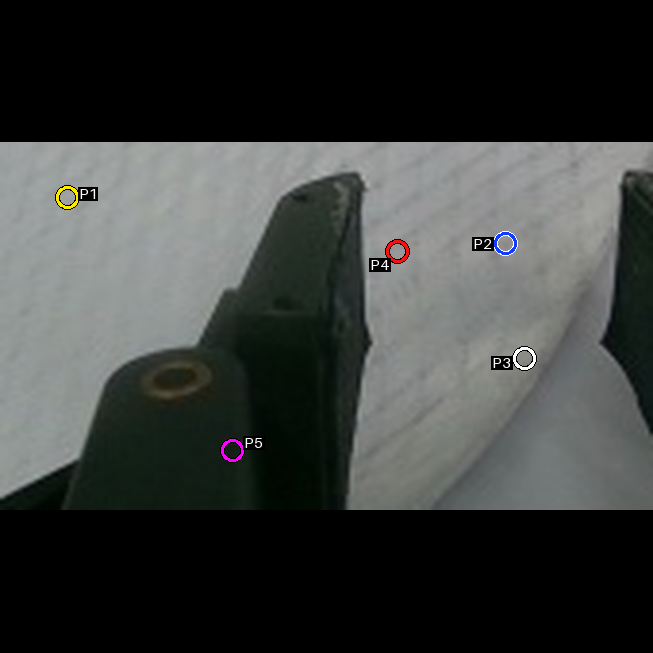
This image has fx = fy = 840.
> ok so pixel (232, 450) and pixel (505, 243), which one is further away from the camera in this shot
pixel (505, 243)
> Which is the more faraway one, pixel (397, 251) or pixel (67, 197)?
pixel (67, 197)
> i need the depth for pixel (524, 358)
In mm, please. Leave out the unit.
123
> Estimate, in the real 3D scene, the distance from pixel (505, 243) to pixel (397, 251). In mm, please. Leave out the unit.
18
